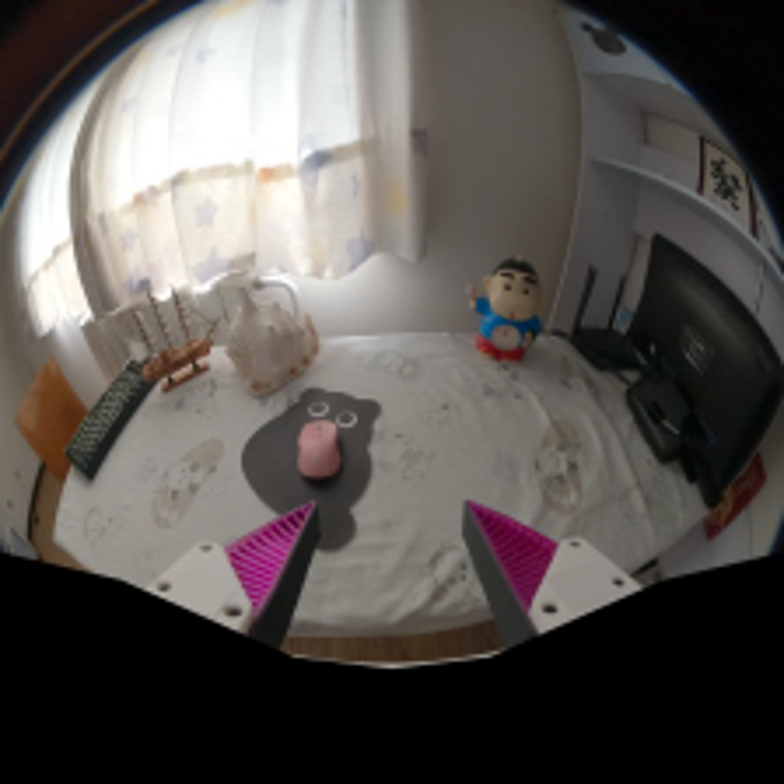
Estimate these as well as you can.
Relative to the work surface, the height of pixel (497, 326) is 9 centimetres.
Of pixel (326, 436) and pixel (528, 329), pixel (326, 436) is lower.
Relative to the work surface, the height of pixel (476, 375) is 0 centimetres.
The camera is 41 centimetres above the work surface.
